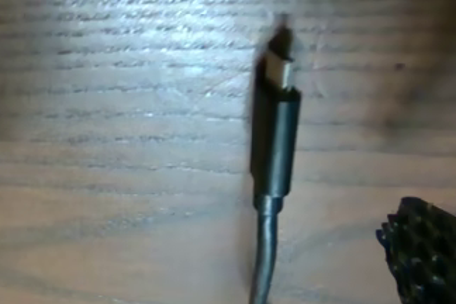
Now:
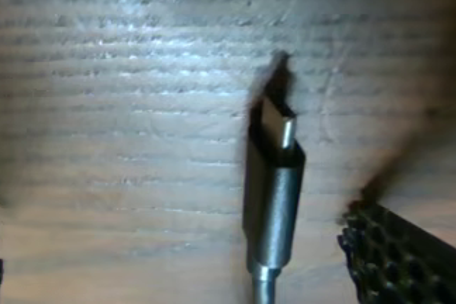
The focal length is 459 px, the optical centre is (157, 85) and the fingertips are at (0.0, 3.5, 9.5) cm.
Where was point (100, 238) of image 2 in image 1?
[110, 200]
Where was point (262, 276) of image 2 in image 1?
[266, 211]
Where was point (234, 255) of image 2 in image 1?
[241, 219]
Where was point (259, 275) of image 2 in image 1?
[264, 209]
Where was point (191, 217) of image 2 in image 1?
[202, 177]
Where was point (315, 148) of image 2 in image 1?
[309, 103]
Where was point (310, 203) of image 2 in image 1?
[306, 159]
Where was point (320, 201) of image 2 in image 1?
[314, 158]
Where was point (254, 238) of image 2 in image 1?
[261, 170]
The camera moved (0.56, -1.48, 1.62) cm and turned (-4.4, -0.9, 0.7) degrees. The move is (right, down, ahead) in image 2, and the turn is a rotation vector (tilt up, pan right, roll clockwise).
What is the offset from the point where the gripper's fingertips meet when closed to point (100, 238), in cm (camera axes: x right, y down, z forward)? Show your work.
In image 1: (110, 200)
Lens distortion: small
Without the rotation = (110, 200) rotated by (4.4, 0.9, -0.7) degrees = (119, 164)
Parallax in y = 164 − 238 = -74 px
Pixels from centre = 164 − 85 = 79 px
Depth = (focal length × move down − pixels from centre × move ahead) ÷ parallax = (459 × (-1.48) − 79 × 1.62) ÷ (-74) = (-679.32 − 127.98) ÷ (-74) = -807.3 ÷ (-74) = 10.9 cm
Right of the camera = (x − centre x) × depth ÷ focal length = (100 − 157) × 10.9 ÷ 459 = -1.4 cm
Down from the camera = (y − centre y) × depth ÷ focal length = (238 − 85) × 10.9 ÷ 459 = 3.6 cm
From the fingertips = (right, down, depth) − fingertips = (-1.4, 3.6, 10.9) − (0.0, 3.5, 9.5) = (-1.4, 0.1, 1.4) cm
Is that point where the fingertips would close? maybe
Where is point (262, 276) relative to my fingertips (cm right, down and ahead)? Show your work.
In image 1: (266, 211)
Lens distortion: small
Without the rotation = (266, 211) rotated by (4.4, 0.9, -0.7) degrees = (273, 173)
Parallax in y = 173 − 276 = -103 px
Pixels from centre = 173 − 85 = 88 px
Depth = (focal length × move down − pixels from centre × move ahead) ÷ parallax = (459 × (-1.48) − 88 × 1.62) ÷ (-103) = (-679.32 − 142.56) ÷ (-103) = -821.88 ÷ (-103) = 8.0 cm
Right of the camera = (x − centre x) × depth ÷ focal length = (262 − 157) × 8.0 ÷ 459 = 1.8 cm
Down from the camera = (y − centre y) × depth ÷ focal length = (276 − 85) × 8.0 ÷ 459 = 3.3 cm
From the fingertips = (right, down, depth) − fingertips = (1.8, 3.3, 8.0) − (0.0, 3.5, 9.5) = (1.8, -0.2, -1.5) cm
Is that point where the fingertips would close? yes
